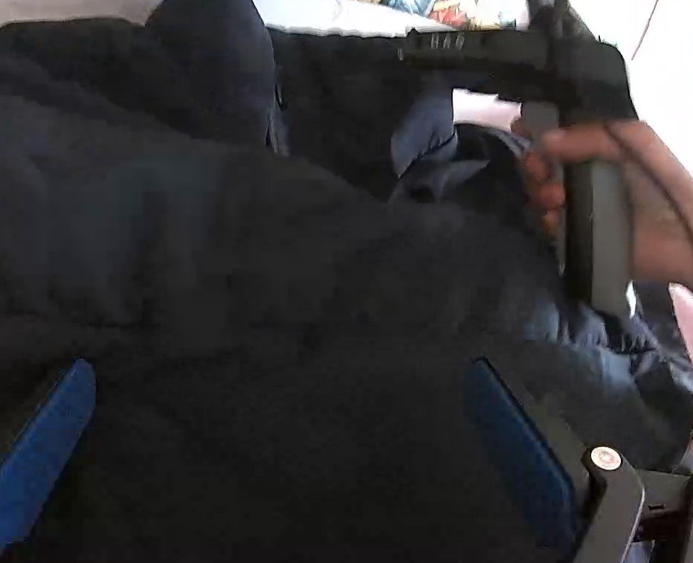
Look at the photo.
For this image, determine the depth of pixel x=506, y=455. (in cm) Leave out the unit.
9.6
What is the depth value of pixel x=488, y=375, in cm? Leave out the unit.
10.8
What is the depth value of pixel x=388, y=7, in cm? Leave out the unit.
33.2
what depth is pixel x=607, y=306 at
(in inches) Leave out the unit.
9.2
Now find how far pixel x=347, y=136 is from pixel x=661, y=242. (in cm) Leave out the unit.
20.0
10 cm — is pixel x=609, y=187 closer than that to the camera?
Nope.
